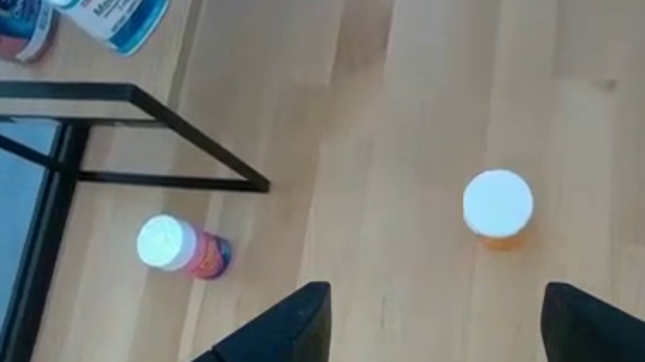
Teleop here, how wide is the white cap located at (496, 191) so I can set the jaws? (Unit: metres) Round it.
0.04m
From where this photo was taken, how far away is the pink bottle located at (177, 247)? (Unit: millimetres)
Around 397mm.
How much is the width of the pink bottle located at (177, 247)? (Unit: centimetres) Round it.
I'd put it at 3cm.
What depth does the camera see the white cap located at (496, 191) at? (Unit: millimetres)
I'd estimate 368mm.
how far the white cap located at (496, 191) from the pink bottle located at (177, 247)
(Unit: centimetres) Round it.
I get 23cm.
